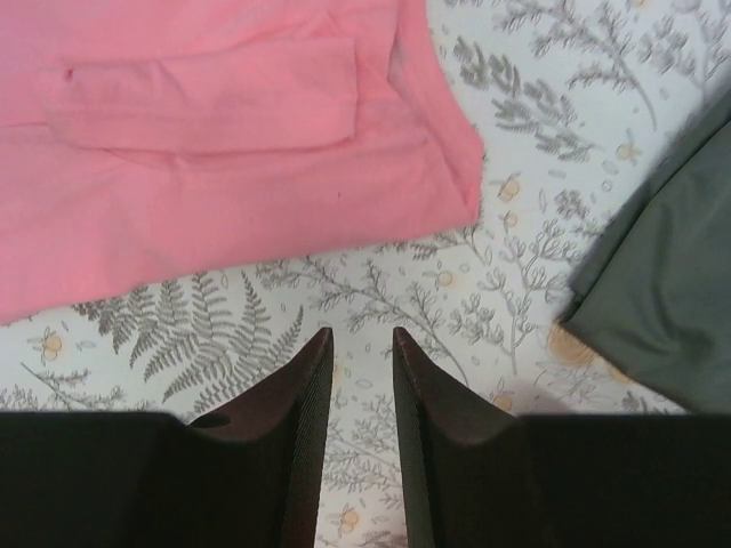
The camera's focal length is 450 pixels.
Prompt: Give me the side offset to the fabric at 191,136, measured from the fingertips.
Response: 10.5 centimeters to the left, roughly.

Prompt: How far does the hand need to go straight ahead to be even with the fabric at 191,136?
Response: Close to 15.7 centimeters.

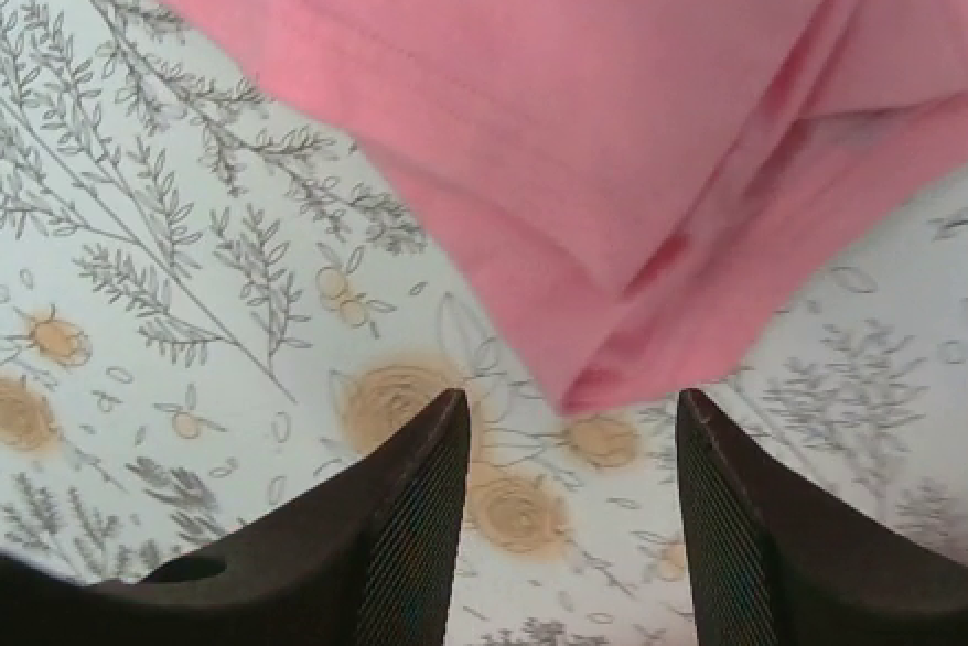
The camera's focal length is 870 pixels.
Prompt: Give me the side offset to the fabric at 653,20, measured from the fingertips.
Response: 1.8 centimeters to the right, roughly.

Prompt: How far does the hand need to go straight ahead to be even with the fabric at 653,20?
Response: Close to 9.1 centimeters.

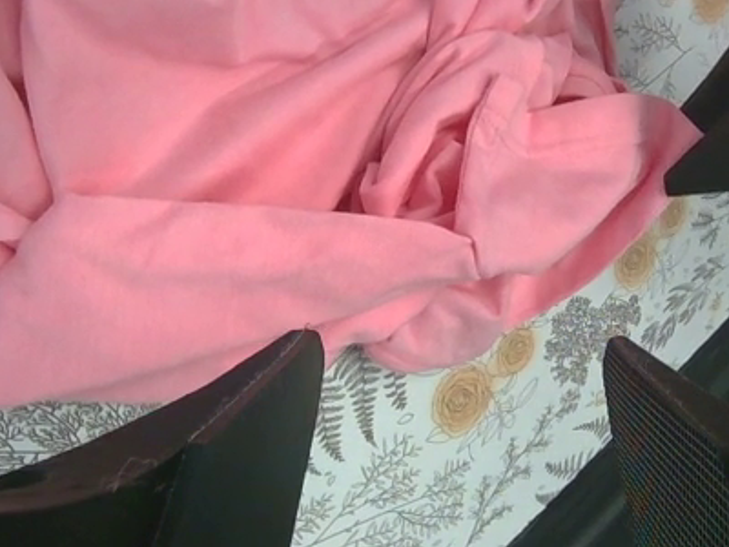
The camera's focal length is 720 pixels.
Prompt: Give me the side offset to the fabric at 241,86, measured from the fingertips.
Response: 8.2 centimeters to the left, roughly.

Prompt: How far does the hand need to go straight ahead to be even with the fabric at 241,86?
Response: Close to 13.7 centimeters.

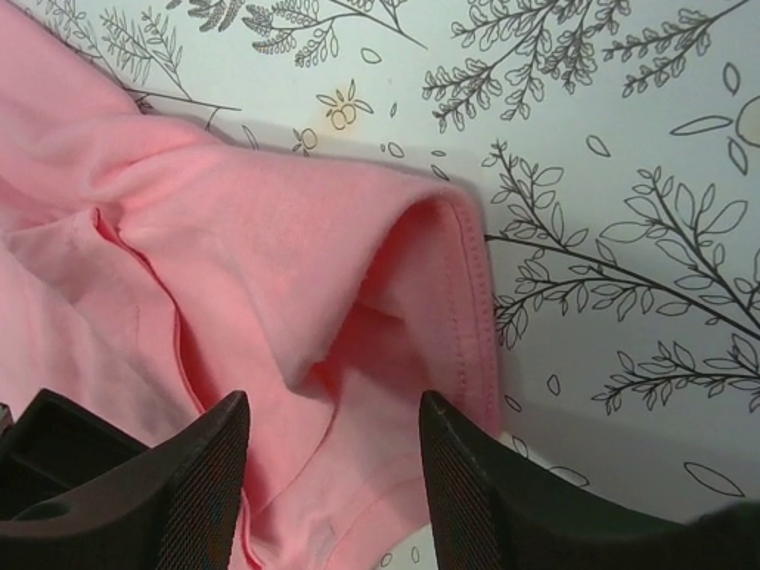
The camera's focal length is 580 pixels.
Prompt: Give me the side offset to the fabric at 136,266, measured from the fingertips.
Response: 7.9 centimeters to the left, roughly.

Prompt: How far does the hand need to go straight ahead to be even with the fabric at 136,266?
Response: Close to 8.4 centimeters.

